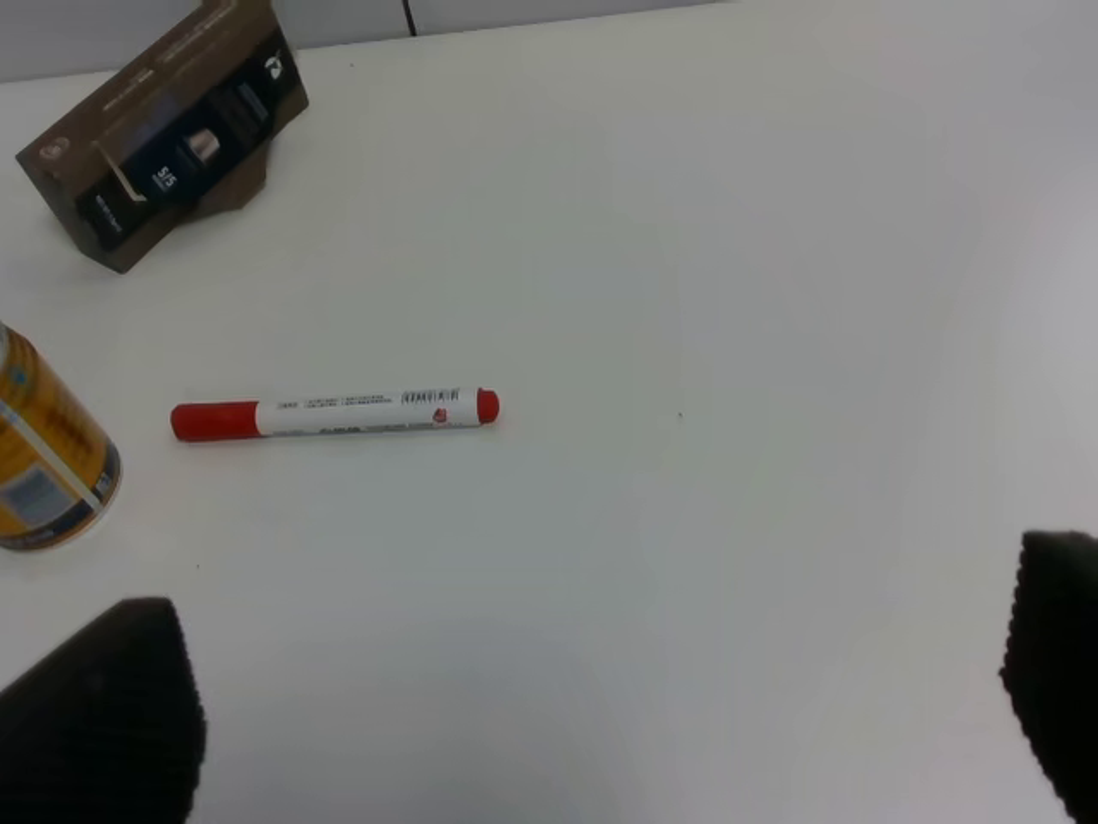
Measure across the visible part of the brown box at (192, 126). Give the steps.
Real size ~ 15.5 cm
Edge pixels: (67, 230), (289, 48)
Size in pixels = sqrt((289 - 67)**2 + (230 - 48)**2) = 287 px
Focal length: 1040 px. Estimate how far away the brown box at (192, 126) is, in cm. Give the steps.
Distance = focal length * real size / size in pixels = 1040 * 15.5 / 287 = 56.2 cm
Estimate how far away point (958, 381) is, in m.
0.451
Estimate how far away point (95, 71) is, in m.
0.664
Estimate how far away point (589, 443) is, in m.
0.447
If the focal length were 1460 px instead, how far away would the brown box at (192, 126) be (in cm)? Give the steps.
Distance = focal length * real size / size in pixels = 1460 * 15.5 / 287 = 78.9 cm
